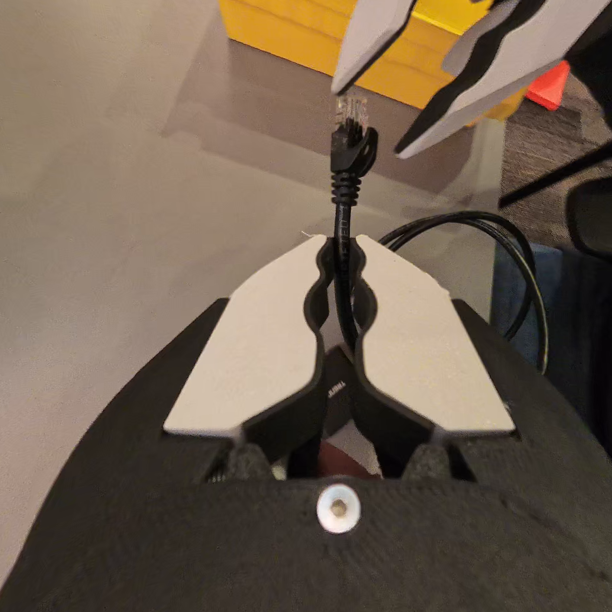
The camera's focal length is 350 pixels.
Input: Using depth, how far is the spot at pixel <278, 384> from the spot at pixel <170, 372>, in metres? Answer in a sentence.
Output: They're about 0.024 m apart.
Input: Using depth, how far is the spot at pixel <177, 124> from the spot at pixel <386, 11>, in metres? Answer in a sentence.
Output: They're about 0.270 m apart.
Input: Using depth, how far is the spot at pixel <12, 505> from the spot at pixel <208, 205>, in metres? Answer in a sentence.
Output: They're about 0.250 m apart.
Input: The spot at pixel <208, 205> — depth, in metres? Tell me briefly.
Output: 0.307 m.
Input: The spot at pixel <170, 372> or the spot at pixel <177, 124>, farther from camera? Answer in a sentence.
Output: The spot at pixel <177, 124> is further.
